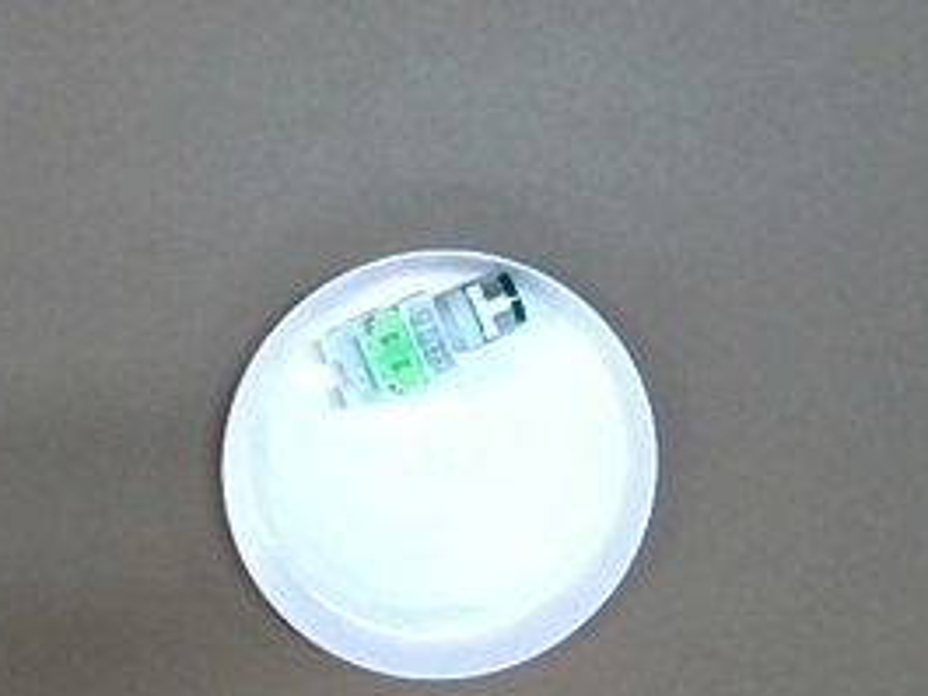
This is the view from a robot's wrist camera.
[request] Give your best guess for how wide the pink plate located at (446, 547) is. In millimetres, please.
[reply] 184 millimetres
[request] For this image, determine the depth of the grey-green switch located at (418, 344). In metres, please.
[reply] 0.553 metres
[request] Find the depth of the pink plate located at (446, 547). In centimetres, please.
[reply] 59.4 centimetres
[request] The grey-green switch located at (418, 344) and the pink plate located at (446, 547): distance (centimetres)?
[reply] 9.7 centimetres
